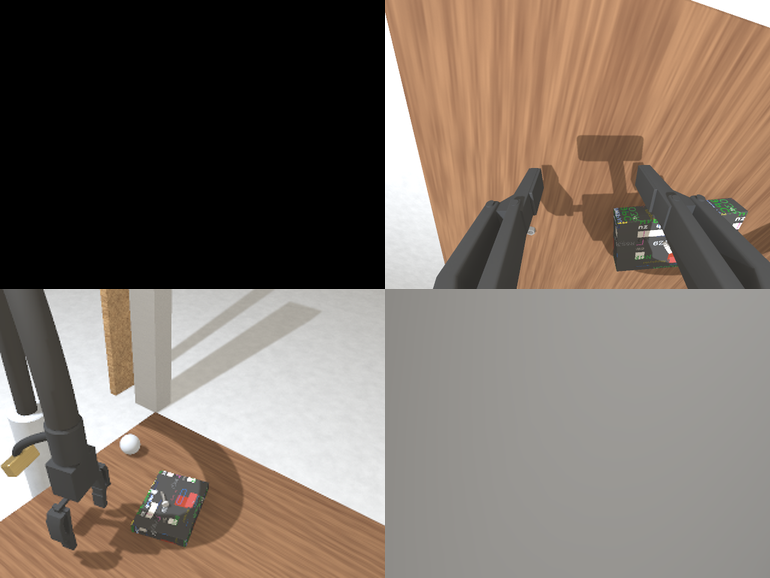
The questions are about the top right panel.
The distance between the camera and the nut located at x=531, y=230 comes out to 19.8 centimeters.
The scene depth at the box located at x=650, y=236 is 18.4 centimeters.
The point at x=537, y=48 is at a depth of 11.6 centimeters.
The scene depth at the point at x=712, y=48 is 11.8 centimeters.
